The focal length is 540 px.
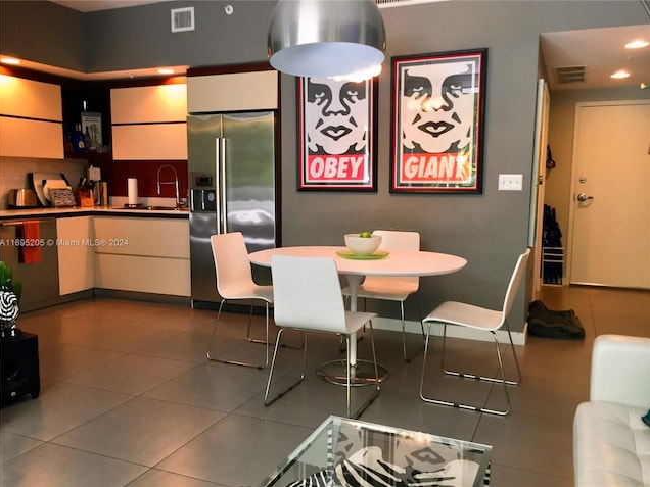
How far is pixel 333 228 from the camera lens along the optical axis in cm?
451

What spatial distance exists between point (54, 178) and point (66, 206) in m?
0.36

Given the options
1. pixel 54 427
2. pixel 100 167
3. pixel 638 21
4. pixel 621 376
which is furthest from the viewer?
pixel 100 167

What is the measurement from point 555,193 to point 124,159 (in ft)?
15.9

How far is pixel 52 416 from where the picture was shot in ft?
9.07

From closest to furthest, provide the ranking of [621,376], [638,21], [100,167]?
[621,376] → [638,21] → [100,167]

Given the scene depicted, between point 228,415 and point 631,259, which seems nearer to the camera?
point 228,415

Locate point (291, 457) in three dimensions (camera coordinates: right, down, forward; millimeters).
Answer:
(-104, 674, 1705)

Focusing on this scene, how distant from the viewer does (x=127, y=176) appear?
5984 mm

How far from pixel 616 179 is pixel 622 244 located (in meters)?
0.74

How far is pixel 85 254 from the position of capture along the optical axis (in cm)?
537

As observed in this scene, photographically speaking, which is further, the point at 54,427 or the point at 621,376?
the point at 54,427

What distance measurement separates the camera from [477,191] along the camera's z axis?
402 centimetres

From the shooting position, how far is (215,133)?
4.79 meters

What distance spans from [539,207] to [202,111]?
3.24 metres

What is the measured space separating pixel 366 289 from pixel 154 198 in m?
3.18

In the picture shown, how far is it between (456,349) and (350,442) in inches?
87.1

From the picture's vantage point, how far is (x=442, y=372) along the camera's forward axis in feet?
11.3

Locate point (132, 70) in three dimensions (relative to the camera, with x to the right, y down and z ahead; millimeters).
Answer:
(-1855, -1663, 5227)

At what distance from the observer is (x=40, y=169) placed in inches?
219

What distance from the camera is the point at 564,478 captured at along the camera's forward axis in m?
2.20

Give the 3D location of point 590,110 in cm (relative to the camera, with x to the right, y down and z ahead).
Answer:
(297, -149, 608)

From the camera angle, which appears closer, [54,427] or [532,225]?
[54,427]
